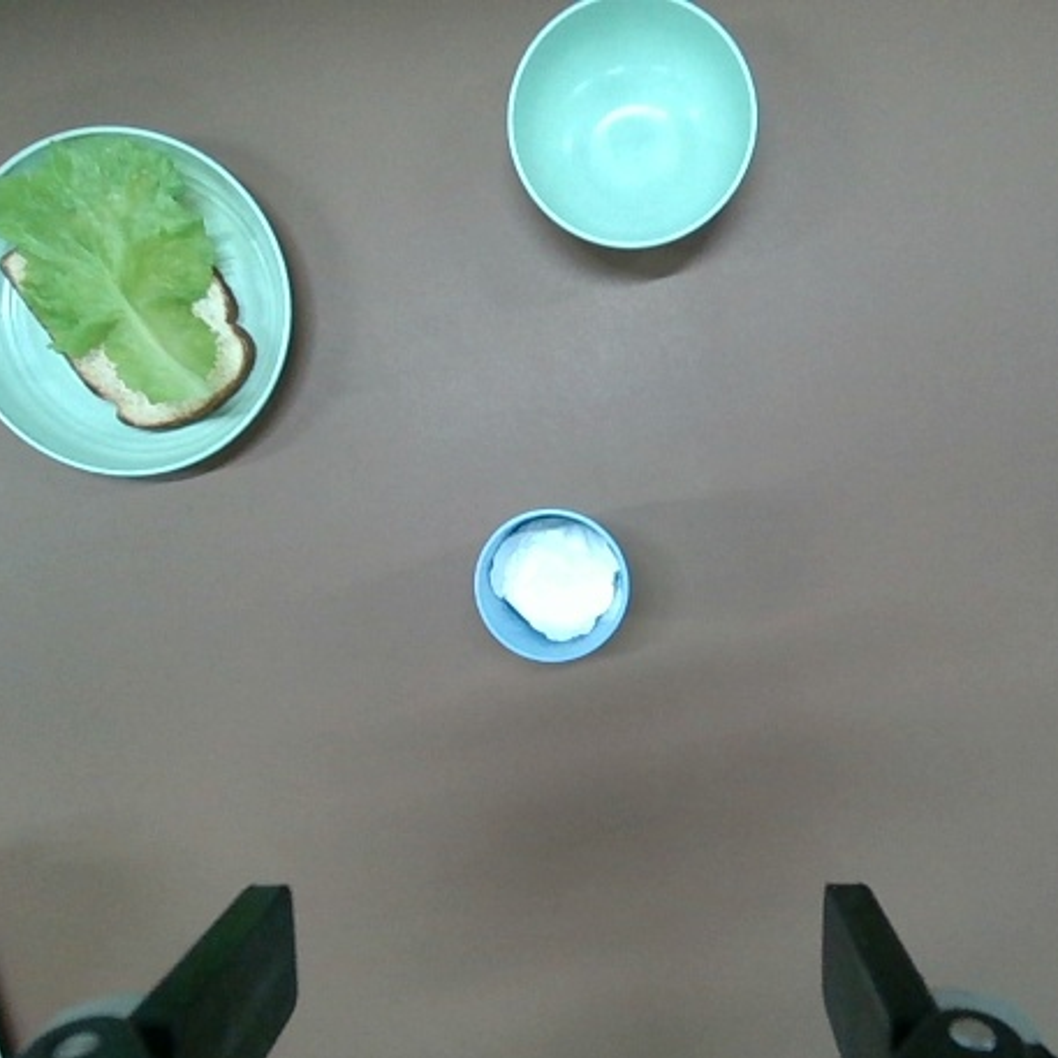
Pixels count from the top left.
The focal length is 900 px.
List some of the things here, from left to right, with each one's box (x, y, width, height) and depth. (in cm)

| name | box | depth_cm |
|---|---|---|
| bread slice | [0, 250, 255, 181] | 52.5 |
| small blue bowl | [475, 509, 157, 155] | 53.7 |
| white cream | [488, 521, 130, 120] | 55.2 |
| mint green bowl | [507, 0, 250, 248] | 51.7 |

